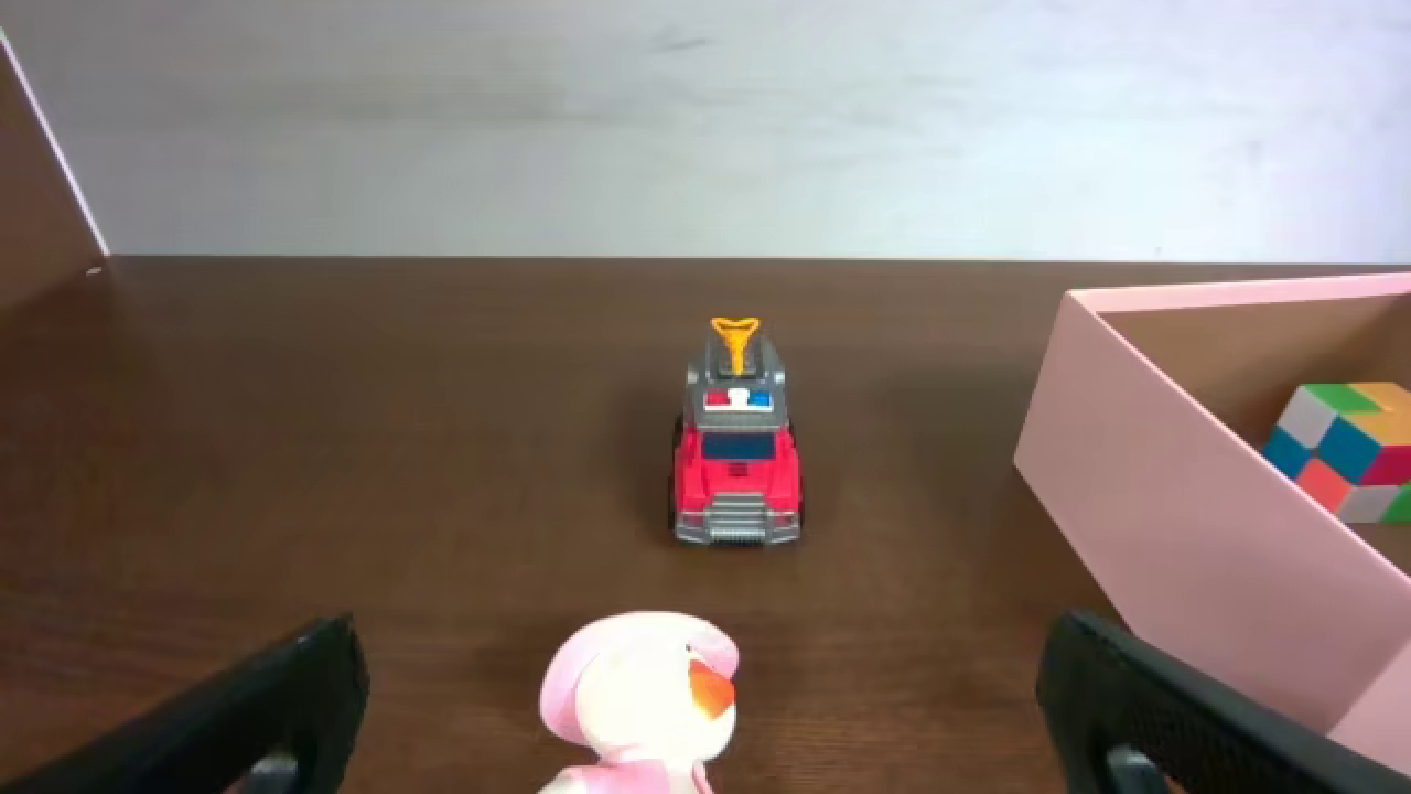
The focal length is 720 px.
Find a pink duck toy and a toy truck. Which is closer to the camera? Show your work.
Pink duck toy: at (640, 691), depth ≈ 22.9 cm
Toy truck: at (737, 477), depth ≈ 32.5 cm
Comparison: 22.9 < 32.5
Closer: pink duck toy
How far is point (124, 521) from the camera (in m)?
0.36
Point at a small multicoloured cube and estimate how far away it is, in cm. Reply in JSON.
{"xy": [1339, 442], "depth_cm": 34.0}
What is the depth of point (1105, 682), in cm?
8.1
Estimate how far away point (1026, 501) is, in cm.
36.8
